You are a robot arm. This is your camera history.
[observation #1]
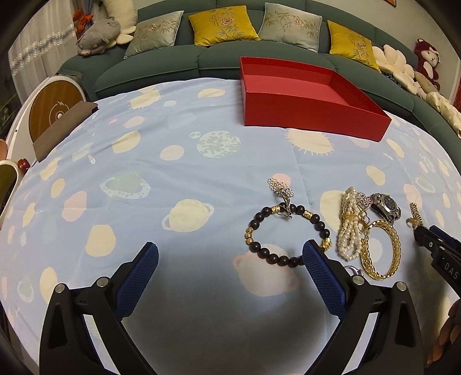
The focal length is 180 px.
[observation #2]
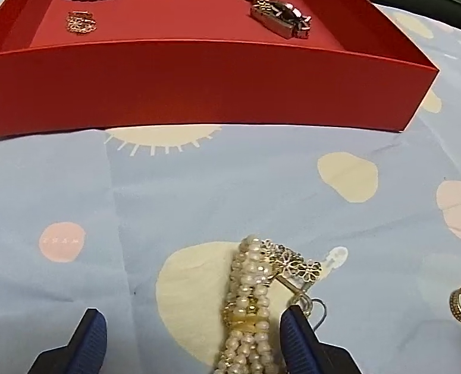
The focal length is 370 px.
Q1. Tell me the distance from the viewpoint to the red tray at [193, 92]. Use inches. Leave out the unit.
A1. 6.6

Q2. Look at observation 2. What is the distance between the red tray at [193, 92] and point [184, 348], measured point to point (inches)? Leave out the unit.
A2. 4.4

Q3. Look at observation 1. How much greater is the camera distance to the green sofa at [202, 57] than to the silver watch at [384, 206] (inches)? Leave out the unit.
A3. 21.9

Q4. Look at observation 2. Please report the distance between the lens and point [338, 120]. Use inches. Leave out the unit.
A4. 7.9

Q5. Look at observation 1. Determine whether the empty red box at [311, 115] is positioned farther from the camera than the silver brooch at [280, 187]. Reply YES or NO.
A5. YES

